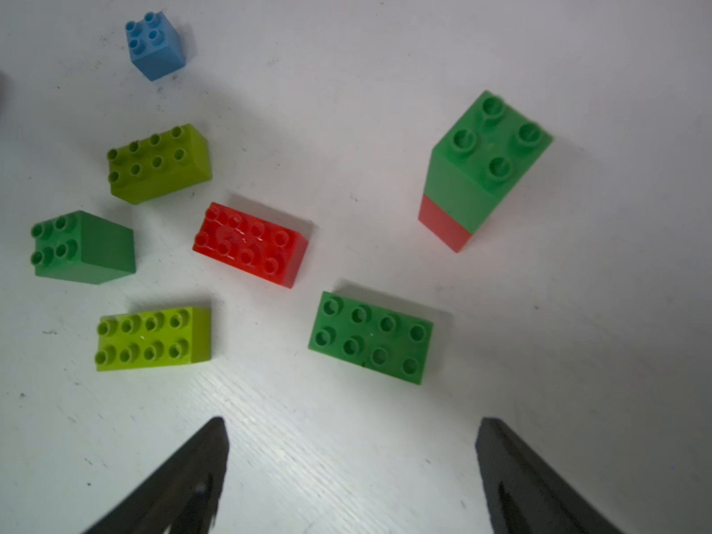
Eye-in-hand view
**Question:** whether the spot at [258, 92] is farther from the viewer than the spot at [564, 131]
Yes or no?
**Answer:** Yes.

**Question:** How big is the depth gap between the spot at [44, 111] and the spot at [17, 407]?
**Answer:** Roughly 4.2 cm.

**Question:** Which one is more in the foreground, the spot at [477, 152] or the spot at [679, 399]?
**Answer:** The spot at [477, 152].

**Question:** the spot at [242, 252] further than 40 cm from cam
Yes or no?
**Answer:** No.

**Question:** how far is the spot at [44, 111] from the spot at [242, 252] in real life
**Answer:** Roughly 23.6 cm.

**Question:** Measure how far the spot at [477, 152] and the spot at [564, 131] are from each other.
**Answer:** Roughly 11.8 cm.

